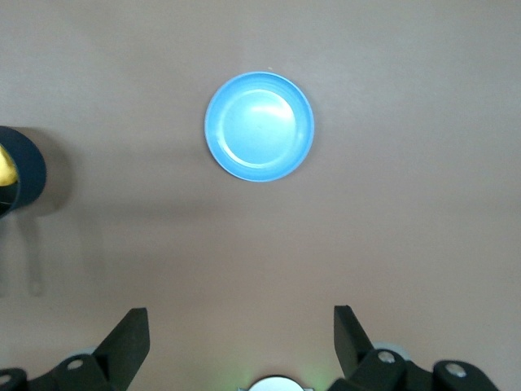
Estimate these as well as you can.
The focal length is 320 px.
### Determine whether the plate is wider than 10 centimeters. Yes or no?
Yes.

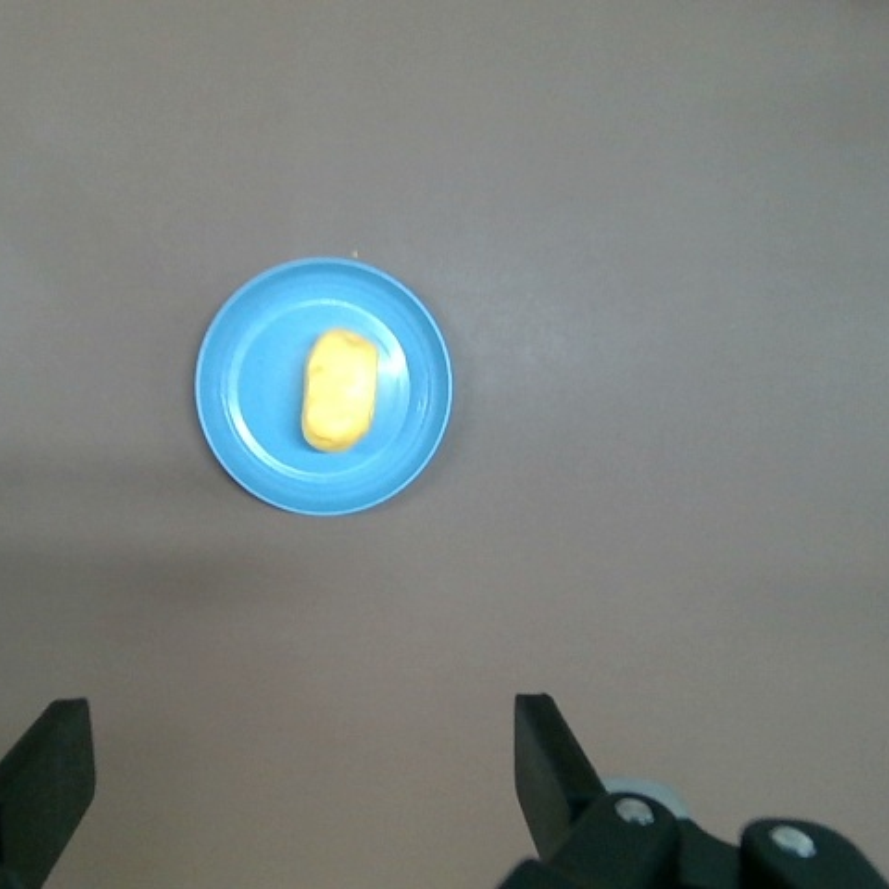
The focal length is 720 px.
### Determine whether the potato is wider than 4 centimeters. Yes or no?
Yes.

